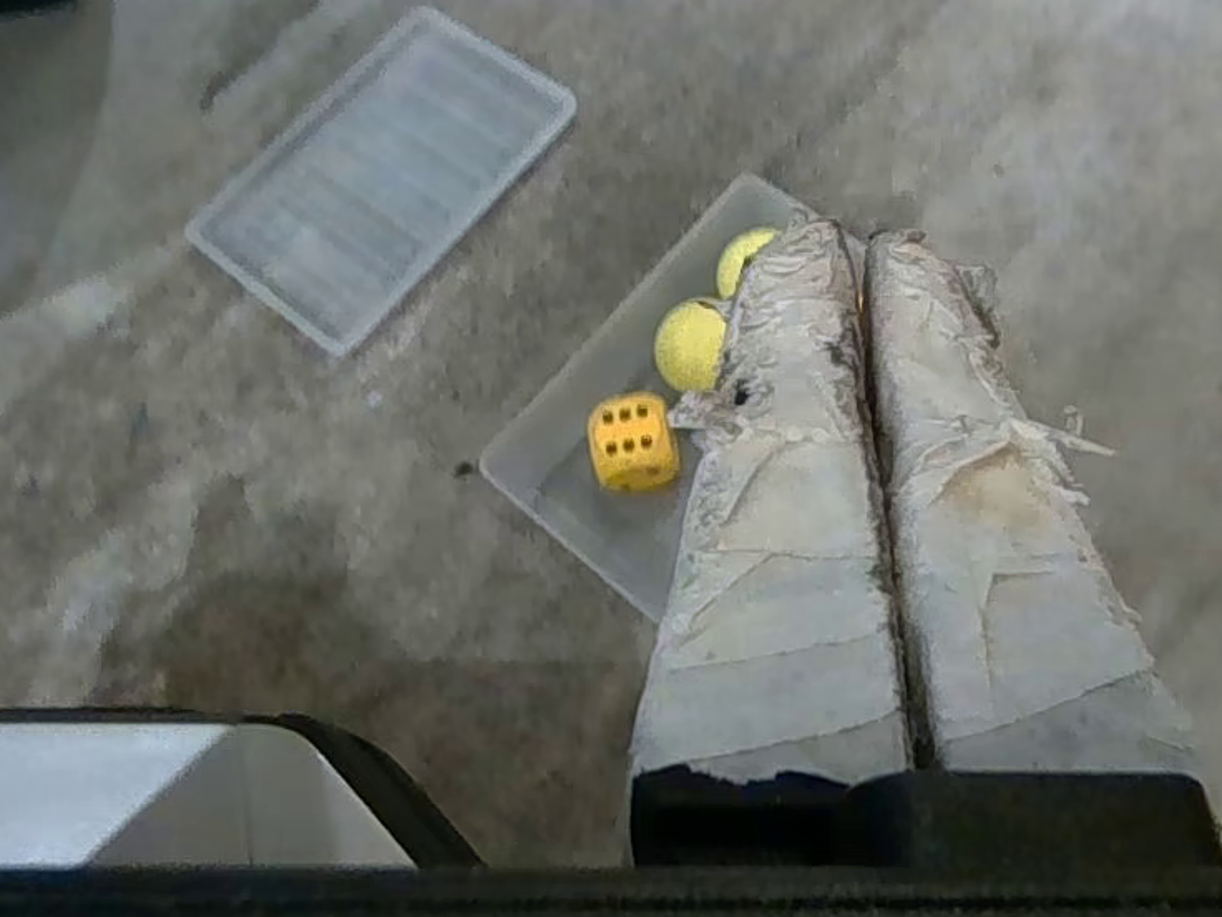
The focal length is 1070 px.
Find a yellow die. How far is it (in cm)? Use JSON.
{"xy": [630, 429], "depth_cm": 68.1}
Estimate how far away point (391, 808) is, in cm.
42.9
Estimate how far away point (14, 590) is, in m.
0.72
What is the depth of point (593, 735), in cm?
65.6
